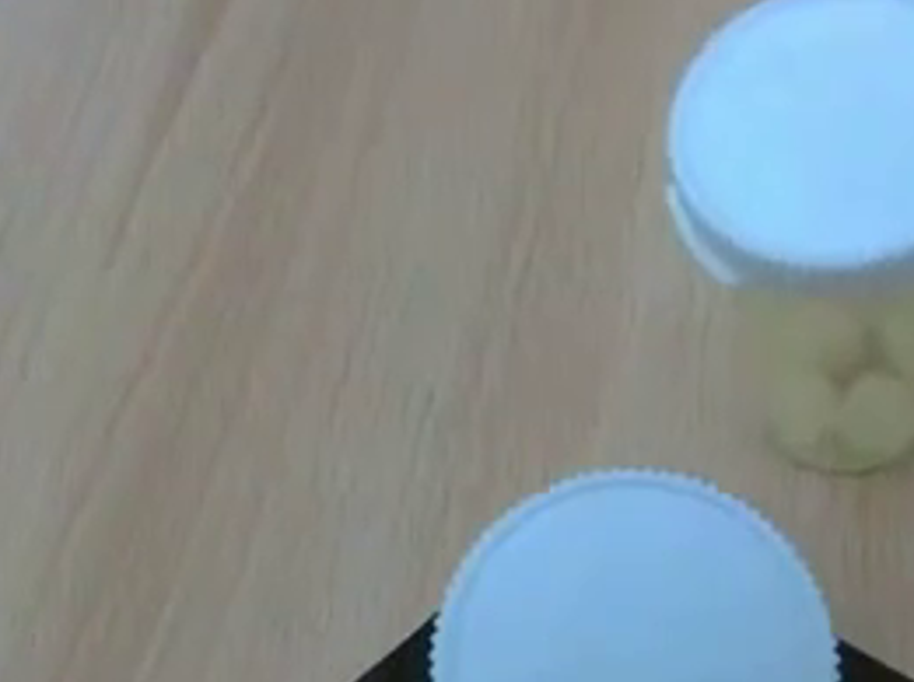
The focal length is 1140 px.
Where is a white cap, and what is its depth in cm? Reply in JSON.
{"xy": [628, 631], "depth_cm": 7.1}
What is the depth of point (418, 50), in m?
0.178
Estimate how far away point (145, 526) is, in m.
0.166
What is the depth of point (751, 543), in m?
0.073
